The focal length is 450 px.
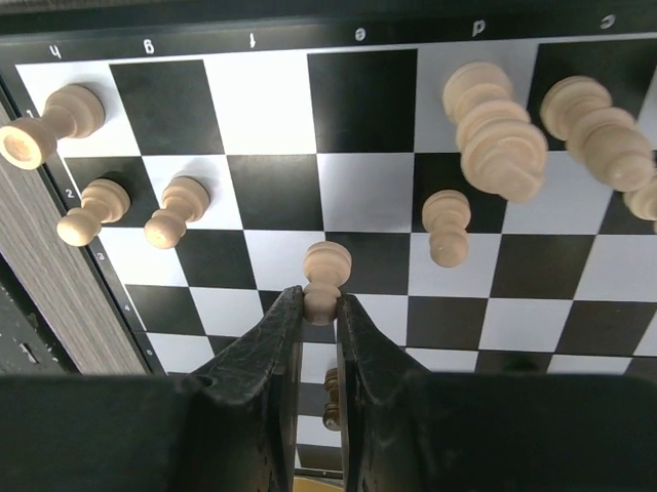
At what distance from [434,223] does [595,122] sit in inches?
2.10

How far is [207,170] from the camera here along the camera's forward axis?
157mm

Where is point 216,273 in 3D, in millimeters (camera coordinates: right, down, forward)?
(-47, 12, 187)

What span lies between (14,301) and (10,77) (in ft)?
0.494

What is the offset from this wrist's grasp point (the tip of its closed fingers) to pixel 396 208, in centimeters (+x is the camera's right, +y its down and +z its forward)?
(2.7, -3.0, 0.6)

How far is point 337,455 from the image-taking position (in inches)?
10.66

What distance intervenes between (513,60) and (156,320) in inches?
7.23

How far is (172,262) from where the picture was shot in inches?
7.36

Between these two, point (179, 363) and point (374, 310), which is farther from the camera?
point (179, 363)

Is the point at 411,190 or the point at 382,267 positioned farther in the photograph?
the point at 382,267

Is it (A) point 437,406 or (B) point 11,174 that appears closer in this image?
(A) point 437,406

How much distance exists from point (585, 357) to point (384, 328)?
8.7 cm

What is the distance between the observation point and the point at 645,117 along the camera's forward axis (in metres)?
0.126

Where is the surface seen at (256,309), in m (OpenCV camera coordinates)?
(-0.032, 0.028, 0.198)

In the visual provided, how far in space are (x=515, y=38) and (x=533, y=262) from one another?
0.080m

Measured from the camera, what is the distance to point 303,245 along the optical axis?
17.2 cm

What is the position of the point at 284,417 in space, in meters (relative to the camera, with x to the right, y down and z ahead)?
(-0.008, 0.032, 0.083)

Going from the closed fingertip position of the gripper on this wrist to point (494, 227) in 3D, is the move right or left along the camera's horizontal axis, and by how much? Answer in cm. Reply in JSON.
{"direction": "right", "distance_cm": 6.1}

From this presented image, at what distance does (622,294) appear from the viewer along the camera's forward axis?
16.7cm

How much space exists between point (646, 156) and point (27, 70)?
176 mm

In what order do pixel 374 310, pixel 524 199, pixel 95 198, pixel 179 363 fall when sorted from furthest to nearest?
pixel 179 363, pixel 374 310, pixel 95 198, pixel 524 199

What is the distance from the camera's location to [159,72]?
0.449ft

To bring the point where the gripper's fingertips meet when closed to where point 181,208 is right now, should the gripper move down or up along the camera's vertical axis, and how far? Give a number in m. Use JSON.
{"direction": "up", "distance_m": 0.030}

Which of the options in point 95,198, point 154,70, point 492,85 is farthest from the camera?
point 95,198

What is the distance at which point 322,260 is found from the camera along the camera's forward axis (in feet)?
0.482

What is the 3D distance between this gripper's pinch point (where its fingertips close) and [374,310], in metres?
0.046

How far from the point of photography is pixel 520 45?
0.119 meters
